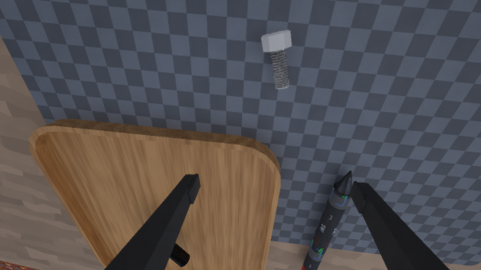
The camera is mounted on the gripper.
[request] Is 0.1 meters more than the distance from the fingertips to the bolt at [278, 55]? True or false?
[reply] true
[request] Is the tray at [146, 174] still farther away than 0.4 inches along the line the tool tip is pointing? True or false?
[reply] true
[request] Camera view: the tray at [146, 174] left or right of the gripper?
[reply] I'm going with left.
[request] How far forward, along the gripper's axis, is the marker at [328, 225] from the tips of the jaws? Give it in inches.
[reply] About 0.5 inches along the axis.
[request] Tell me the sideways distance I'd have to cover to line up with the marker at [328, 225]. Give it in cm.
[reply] 4.5 centimeters right.
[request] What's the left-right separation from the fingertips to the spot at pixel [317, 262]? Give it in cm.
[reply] It's 4.5 centimeters right.
